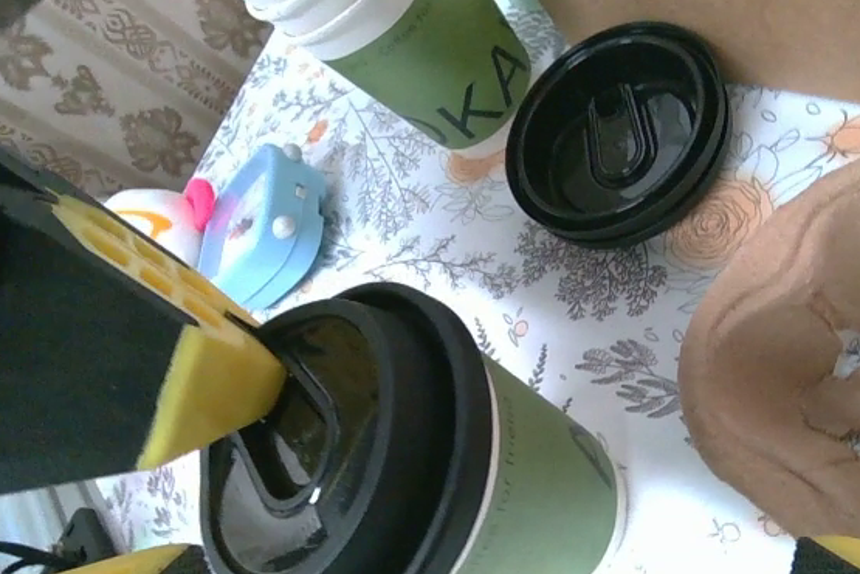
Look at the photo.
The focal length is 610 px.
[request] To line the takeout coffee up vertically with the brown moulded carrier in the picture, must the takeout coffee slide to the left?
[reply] No.
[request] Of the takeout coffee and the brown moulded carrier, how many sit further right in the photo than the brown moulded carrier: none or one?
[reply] None.
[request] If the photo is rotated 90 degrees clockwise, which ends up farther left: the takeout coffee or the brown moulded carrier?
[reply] The takeout coffee.
